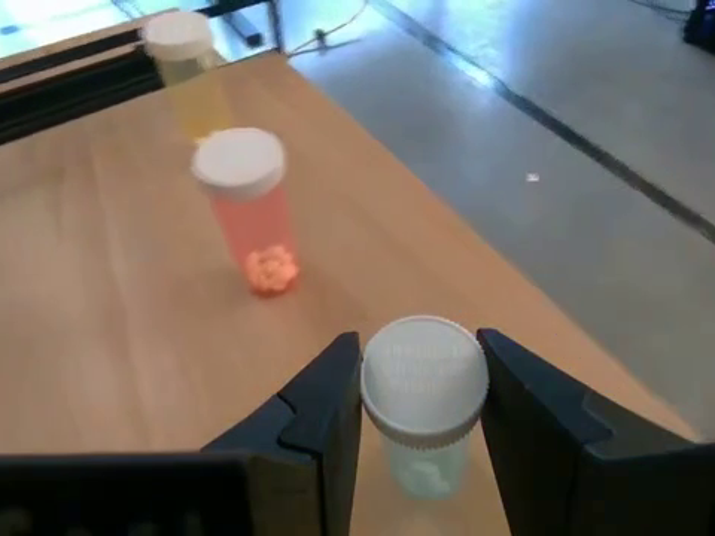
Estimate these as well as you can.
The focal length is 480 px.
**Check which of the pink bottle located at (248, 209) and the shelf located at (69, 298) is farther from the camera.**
The shelf.

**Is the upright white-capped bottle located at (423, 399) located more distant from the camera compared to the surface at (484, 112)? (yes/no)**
No.

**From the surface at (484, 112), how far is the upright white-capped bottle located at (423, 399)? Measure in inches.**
77.4 in.

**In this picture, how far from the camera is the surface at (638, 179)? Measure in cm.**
164.3 cm.

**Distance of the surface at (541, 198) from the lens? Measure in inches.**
63.1 in.

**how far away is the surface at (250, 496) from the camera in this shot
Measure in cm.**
3.8 cm.

